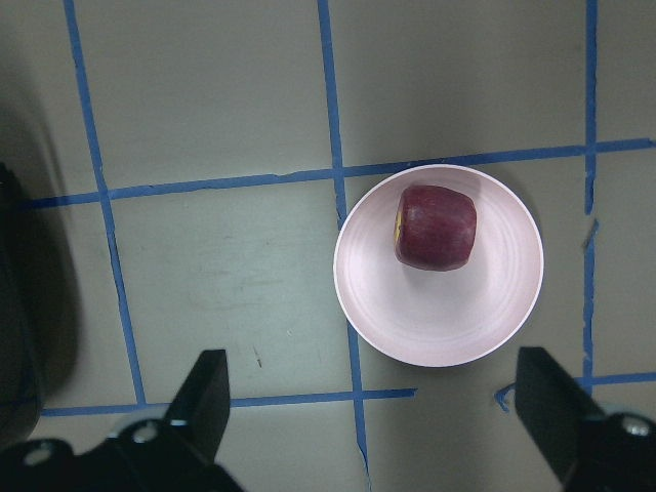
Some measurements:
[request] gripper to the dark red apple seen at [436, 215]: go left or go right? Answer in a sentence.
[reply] With respect to the fingers, the dark red apple seen at [436, 215] is located on the right.
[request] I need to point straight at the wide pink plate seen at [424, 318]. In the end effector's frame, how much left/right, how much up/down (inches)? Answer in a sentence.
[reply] To center the wide pink plate seen at [424, 318] on the tool axis, the gripper moves 2.8 in to the right and 4.0 in down.
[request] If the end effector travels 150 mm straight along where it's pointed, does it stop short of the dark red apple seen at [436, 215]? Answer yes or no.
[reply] Yes
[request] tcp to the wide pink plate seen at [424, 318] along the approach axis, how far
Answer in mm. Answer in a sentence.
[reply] The forward distance from the fingertips along the gripper's axis to the wide pink plate seen at [424, 318] is 313 mm.
